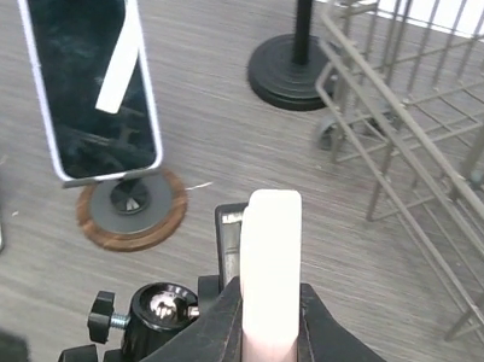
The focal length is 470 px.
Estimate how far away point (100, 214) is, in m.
0.395
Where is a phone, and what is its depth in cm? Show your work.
Location: (77, 3)
Opposite edges: (33, 77), (146, 57)
Apparent size = √((146 - 33)² + (77 - 57)²) = 115 px
Real size ≈ 7.8 cm
Distance = focal length · real size / apparent size = 470 · 7.8 / 115 = 31.9 cm
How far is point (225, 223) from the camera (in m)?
0.169
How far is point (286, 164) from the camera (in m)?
0.445
